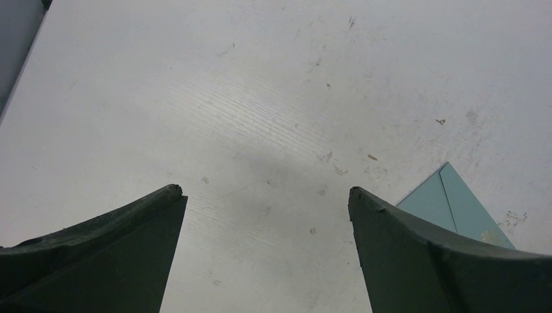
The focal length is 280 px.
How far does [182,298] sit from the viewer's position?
327 millimetres

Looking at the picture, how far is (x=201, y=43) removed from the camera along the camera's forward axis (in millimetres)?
312

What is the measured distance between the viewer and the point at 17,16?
0.303 m

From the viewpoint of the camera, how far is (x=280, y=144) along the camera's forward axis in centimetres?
32.2

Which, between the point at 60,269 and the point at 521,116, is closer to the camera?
the point at 60,269

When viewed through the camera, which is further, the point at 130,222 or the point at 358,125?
the point at 358,125

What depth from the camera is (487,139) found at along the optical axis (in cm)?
33.3

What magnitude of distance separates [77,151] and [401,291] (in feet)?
1.143

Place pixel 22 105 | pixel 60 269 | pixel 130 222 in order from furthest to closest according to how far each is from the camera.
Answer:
pixel 22 105
pixel 130 222
pixel 60 269

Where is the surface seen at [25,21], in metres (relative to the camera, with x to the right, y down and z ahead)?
(-0.275, -0.153, 0.308)

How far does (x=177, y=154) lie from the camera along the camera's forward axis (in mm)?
318

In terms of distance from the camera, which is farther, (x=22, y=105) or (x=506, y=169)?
(x=506, y=169)

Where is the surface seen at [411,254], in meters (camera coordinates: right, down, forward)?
(0.039, 0.027, 0.080)

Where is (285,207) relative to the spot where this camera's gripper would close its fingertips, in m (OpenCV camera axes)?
(0.018, 0.038, 0.177)

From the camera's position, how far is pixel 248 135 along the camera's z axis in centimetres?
32.0

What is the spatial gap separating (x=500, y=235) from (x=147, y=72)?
460 mm

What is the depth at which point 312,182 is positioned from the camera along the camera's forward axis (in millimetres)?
326

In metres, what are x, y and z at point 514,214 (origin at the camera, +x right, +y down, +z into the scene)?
(0.294, 0.066, 0.340)

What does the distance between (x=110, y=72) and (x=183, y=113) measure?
3.61 inches

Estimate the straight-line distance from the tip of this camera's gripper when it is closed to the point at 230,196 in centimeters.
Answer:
18.1

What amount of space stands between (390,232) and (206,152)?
0.255 meters

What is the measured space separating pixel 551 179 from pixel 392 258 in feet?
1.268

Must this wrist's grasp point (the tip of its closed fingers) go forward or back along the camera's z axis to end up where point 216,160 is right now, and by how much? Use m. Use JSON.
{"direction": "forward", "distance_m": 0.171}

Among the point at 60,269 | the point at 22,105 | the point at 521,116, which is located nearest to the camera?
the point at 60,269

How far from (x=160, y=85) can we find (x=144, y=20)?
72mm

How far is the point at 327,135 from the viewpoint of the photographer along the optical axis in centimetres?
32.4

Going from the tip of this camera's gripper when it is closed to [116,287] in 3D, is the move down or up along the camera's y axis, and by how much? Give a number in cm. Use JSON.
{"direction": "down", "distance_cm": 2.3}
